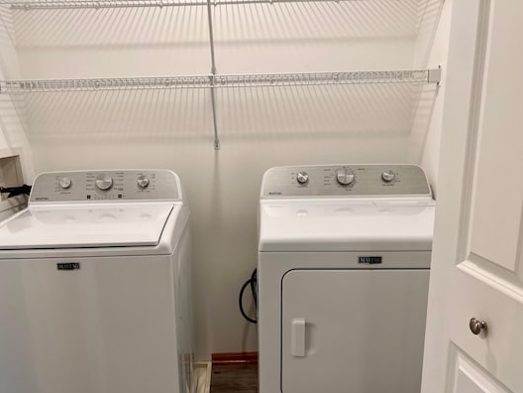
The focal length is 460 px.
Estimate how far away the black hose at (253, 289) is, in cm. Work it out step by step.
Edges: (254, 268), (254, 324)
True size: about 30.1 cm
Apparent size = 324 - 268 = 56 px
Distance = focal length * true size / apparent size = 460 * 30.1 / 56 = 247.2 cm
